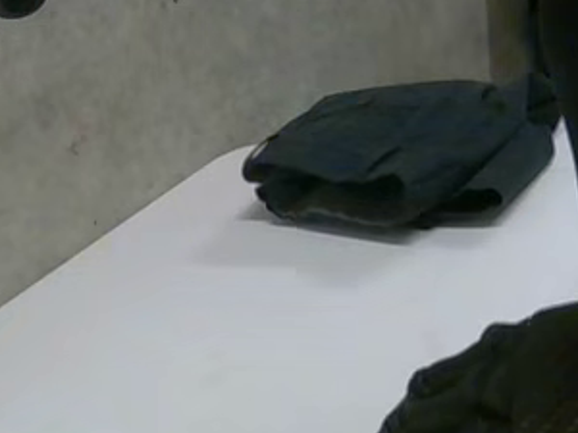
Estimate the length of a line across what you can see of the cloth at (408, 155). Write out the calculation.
Physical size ≈ 26.5 cm
Edges: (244, 167), (552, 145)
Size in the image = √((552 − 244)² + (167 − 145)²) = 309 px
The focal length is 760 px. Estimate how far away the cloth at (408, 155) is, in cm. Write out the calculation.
Depth = focal length × physical size ÷ size in the image = 760 × 26.5 ÷ 309 = 65.2 cm
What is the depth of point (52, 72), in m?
0.831
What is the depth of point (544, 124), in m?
0.648
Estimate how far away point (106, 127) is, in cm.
88.7
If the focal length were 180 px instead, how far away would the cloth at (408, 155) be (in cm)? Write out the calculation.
Depth = focal length × physical size ÷ size in the image = 180 × 26.5 ÷ 309 = 15.4 cm
